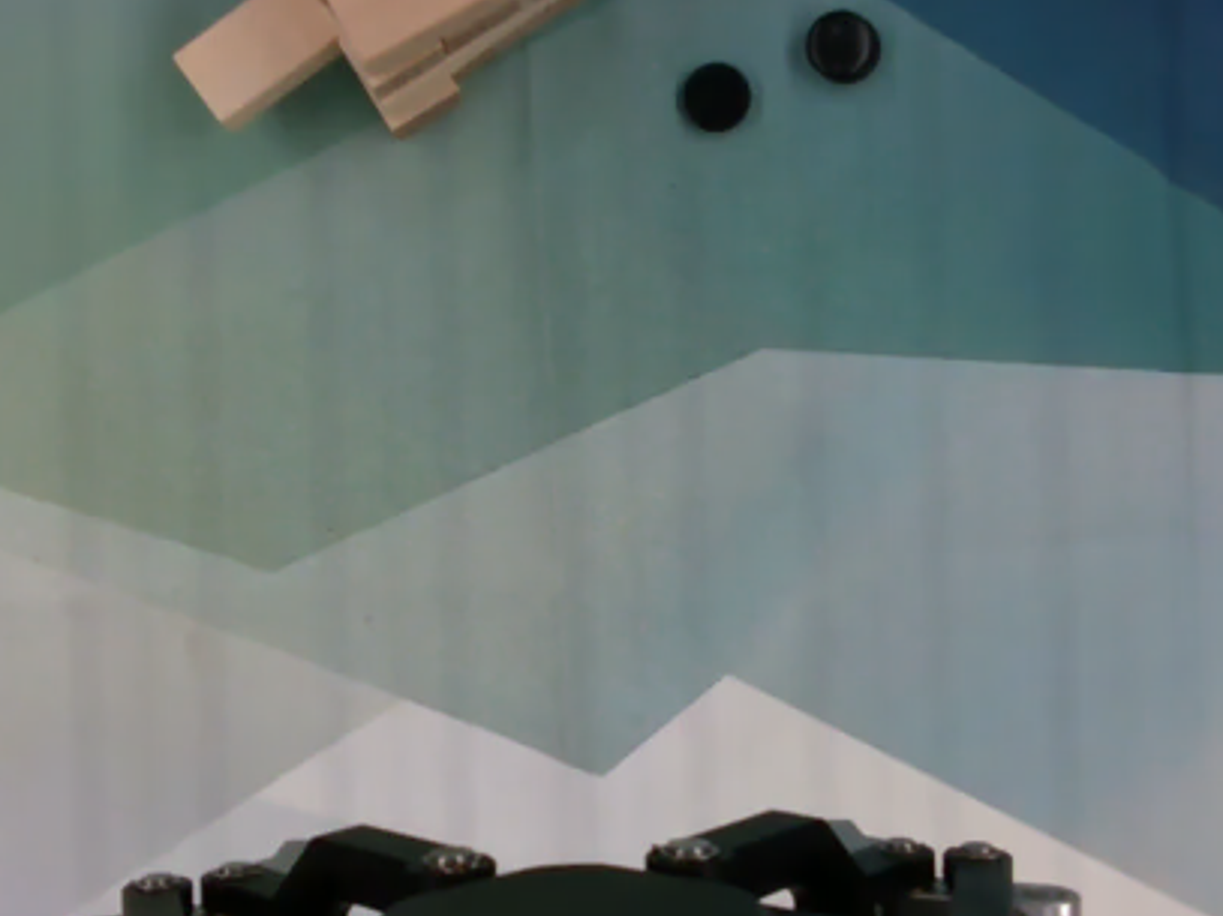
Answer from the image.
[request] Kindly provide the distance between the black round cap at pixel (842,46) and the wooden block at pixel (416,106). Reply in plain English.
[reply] About 5.5 inches, straight-line.
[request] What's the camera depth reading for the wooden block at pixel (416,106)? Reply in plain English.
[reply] 16.8 inches, roughly.
